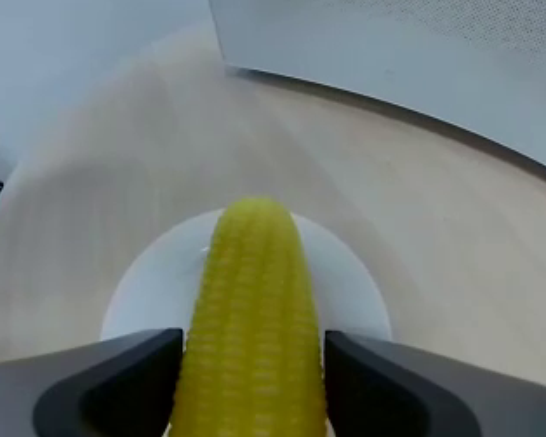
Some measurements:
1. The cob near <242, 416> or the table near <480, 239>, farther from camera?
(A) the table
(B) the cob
(A)
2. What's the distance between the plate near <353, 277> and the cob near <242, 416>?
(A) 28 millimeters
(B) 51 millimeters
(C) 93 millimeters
(C)
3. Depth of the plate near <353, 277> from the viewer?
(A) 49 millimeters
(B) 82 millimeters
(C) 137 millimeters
(C)
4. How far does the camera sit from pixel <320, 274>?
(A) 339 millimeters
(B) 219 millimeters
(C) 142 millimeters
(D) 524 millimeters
(C)
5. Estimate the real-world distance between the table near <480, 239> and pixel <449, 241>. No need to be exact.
24 millimeters
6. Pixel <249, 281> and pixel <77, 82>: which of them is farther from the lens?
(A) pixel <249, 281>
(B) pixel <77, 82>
(B)
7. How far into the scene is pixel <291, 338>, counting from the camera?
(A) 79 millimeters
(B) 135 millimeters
(A)
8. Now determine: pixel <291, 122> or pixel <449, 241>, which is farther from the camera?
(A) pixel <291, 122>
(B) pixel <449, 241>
(A)
